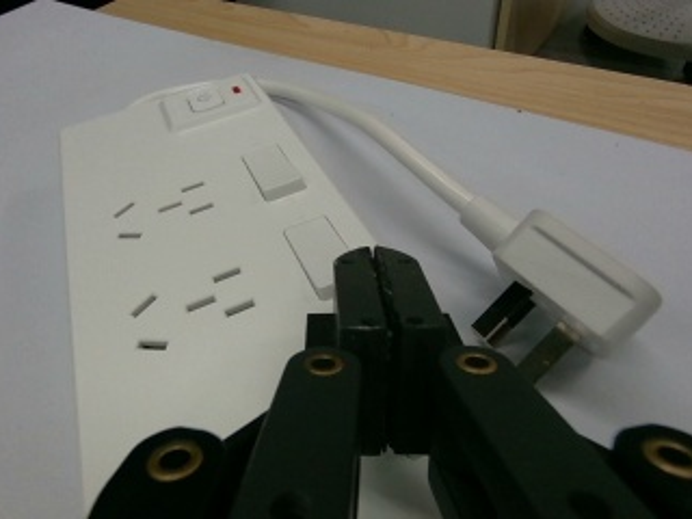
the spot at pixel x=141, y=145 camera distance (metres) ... 0.176
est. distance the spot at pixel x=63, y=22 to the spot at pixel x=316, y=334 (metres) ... 0.383
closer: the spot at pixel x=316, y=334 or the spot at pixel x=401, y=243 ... spot at pixel x=316, y=334
